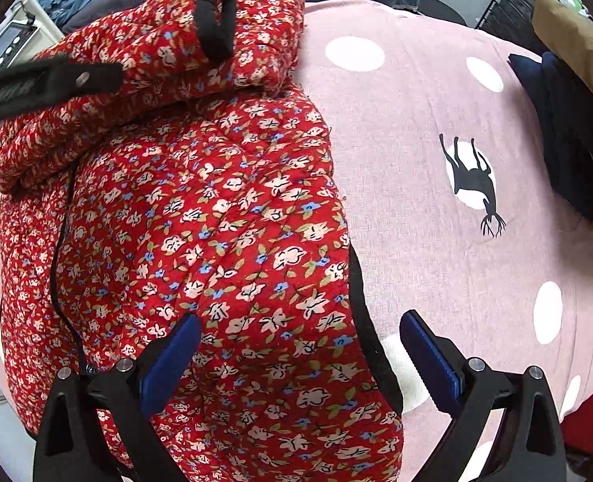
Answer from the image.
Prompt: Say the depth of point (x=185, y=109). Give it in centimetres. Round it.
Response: Close to 24 centimetres.

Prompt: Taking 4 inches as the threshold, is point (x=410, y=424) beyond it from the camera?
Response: yes

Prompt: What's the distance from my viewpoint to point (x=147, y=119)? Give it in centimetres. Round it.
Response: It's 24 centimetres away.

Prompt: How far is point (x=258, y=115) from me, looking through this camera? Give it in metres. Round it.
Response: The camera is 0.21 metres from point (x=258, y=115).

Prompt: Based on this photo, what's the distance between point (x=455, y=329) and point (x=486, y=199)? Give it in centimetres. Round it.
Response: That's roughly 14 centimetres.

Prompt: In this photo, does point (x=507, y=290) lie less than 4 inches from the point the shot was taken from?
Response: no

